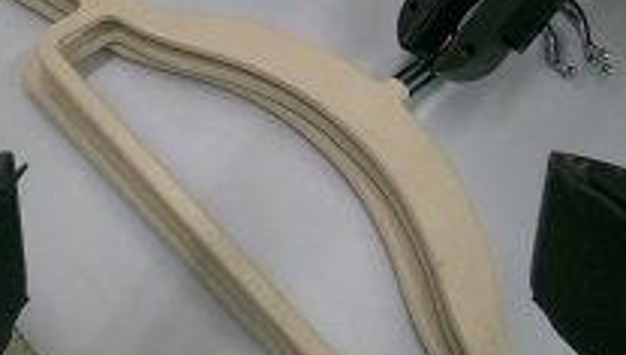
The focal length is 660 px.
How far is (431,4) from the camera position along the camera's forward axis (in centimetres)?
19.3

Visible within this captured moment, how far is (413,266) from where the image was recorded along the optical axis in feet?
0.58

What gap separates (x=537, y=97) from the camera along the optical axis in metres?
0.22

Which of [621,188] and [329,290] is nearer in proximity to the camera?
[621,188]

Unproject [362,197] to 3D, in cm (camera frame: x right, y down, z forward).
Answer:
(1.3, 0.5, 18.7)

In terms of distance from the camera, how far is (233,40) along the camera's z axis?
19.2cm

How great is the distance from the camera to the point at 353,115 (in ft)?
0.61

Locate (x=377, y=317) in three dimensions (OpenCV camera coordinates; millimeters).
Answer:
(16, 36, 173)

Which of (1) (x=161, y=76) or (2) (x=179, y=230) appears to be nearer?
(2) (x=179, y=230)

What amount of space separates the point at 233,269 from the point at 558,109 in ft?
0.39

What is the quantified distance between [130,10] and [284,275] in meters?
0.09

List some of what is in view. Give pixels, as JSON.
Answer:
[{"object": "hangers", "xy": [281, 163]}]

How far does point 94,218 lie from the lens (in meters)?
0.17

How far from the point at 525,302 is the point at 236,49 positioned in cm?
10.5

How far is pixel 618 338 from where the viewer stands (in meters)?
0.09

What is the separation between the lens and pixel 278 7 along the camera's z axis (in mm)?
215

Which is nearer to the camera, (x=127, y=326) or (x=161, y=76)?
(x=127, y=326)

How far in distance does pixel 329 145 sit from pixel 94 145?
6.7 centimetres
